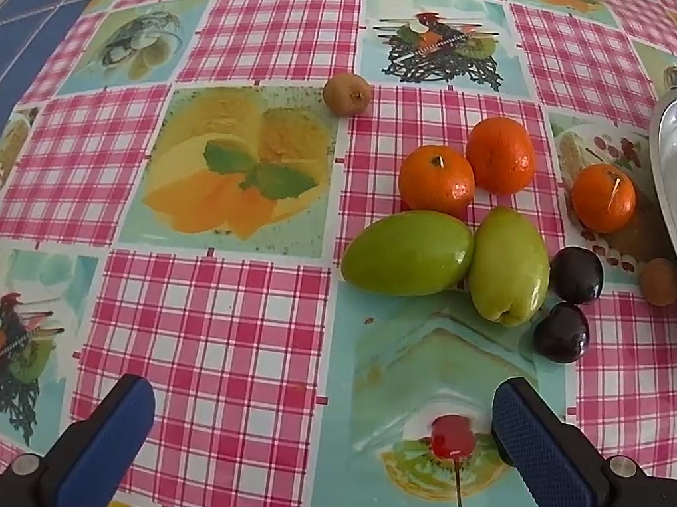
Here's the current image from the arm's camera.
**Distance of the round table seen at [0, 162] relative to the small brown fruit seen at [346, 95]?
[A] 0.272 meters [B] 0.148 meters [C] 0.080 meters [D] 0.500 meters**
[A] 0.272 meters

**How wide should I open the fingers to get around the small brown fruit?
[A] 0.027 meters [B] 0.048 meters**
[A] 0.027 meters

